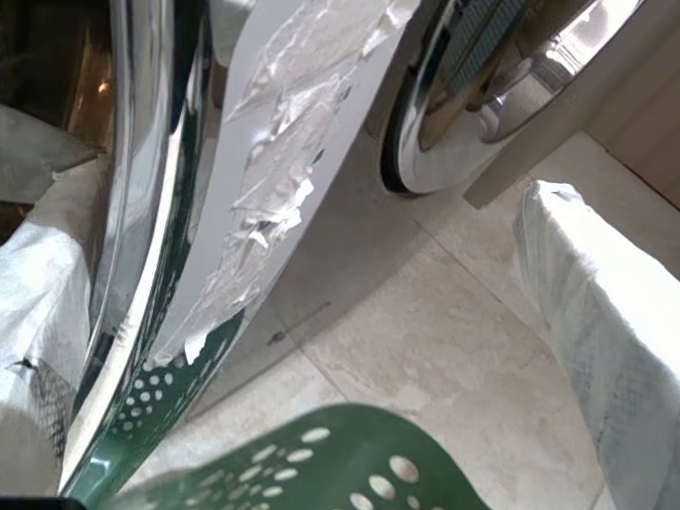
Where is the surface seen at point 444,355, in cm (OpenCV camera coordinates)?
(13.9, 13.6, 91.8)

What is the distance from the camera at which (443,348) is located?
3.033ft

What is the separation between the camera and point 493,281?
3.464 feet

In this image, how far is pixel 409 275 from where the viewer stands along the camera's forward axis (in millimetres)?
982

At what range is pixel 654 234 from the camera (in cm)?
121.7

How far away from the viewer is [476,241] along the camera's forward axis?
110.2 centimetres

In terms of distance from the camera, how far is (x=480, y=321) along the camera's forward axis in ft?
3.245

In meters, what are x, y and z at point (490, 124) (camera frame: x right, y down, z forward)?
(0.118, -0.105, 0.531)

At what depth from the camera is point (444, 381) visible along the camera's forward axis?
0.890 metres

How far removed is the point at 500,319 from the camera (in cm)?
101.1

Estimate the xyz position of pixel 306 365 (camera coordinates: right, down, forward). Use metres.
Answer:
(-0.044, 0.135, 0.809)

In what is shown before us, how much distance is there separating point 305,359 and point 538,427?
33.4 cm

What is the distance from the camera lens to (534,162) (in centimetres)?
119.3
